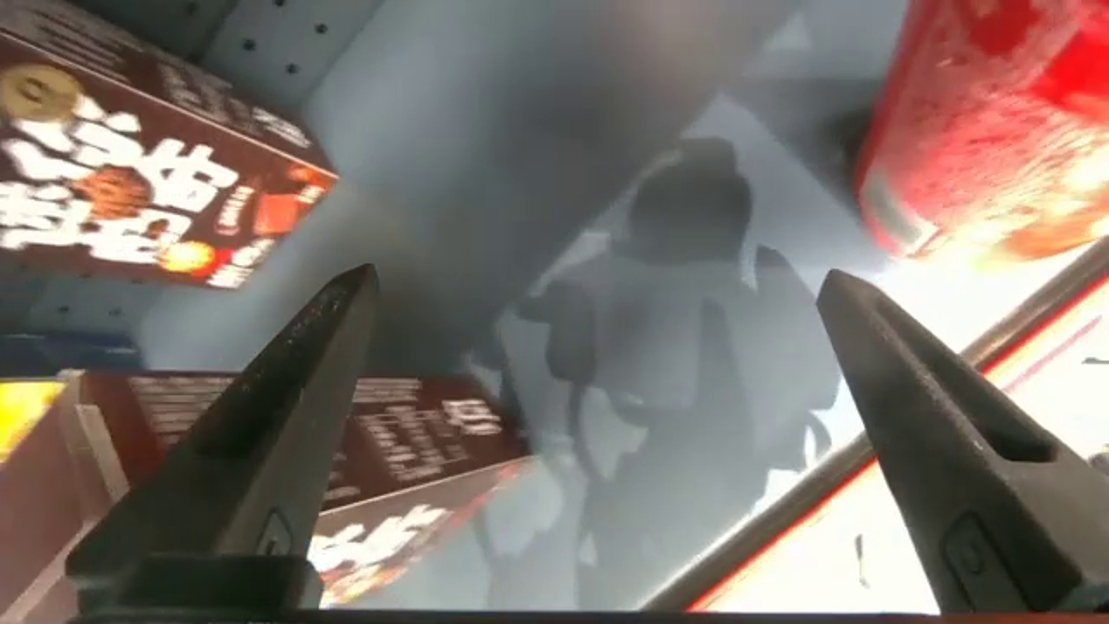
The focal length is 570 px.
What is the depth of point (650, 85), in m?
0.222
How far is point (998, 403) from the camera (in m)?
0.086
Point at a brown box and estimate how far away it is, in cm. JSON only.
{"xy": [163, 179], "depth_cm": 22.4}
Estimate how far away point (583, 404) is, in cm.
22.3
